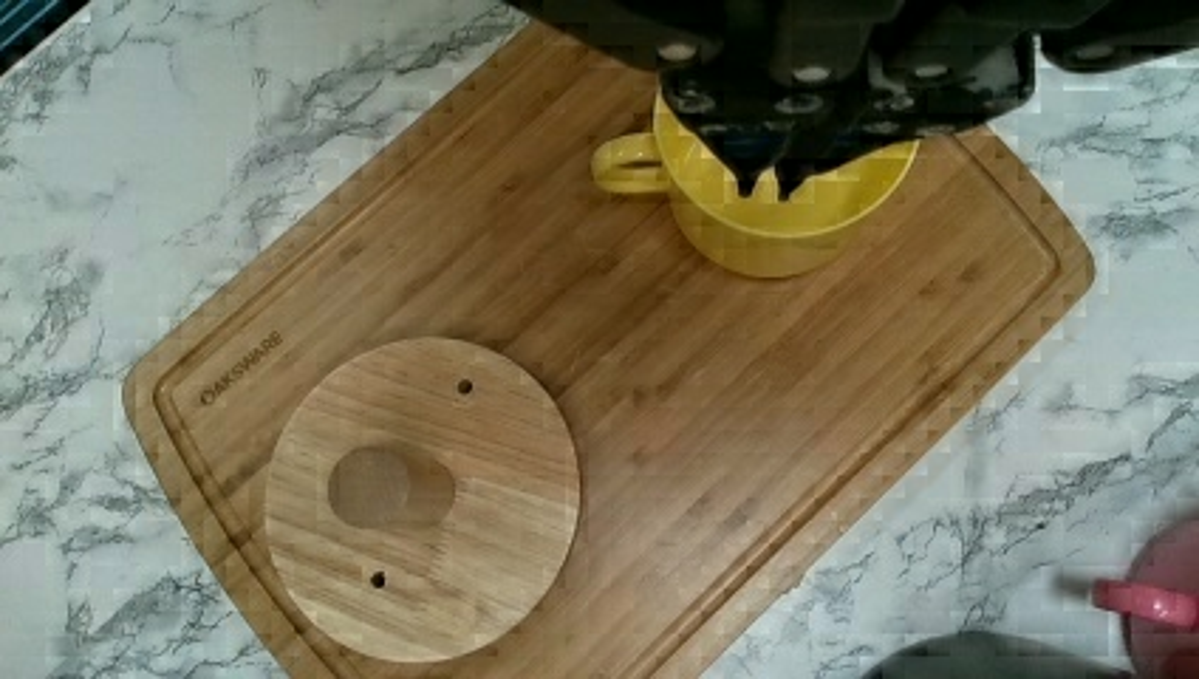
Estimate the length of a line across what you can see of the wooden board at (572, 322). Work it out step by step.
Real size ~ 29.4 cm
Opposite edges: (407, 132), (797, 580)
Size in the image = sqrt((797 - 407)**2 + (580 - 132)**2) = 594 px
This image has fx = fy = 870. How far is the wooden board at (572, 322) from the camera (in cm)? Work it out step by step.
Depth = focal length * real size / size in the image = 870 * 29.4 / 594 = 43.1 cm
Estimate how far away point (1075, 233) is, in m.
0.426
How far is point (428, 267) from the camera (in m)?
0.436
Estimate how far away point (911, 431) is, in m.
0.403
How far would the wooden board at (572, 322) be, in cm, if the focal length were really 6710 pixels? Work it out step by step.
Depth = focal length * real size / size in the image = 6710 * 29.4 / 594 = 332.1 cm
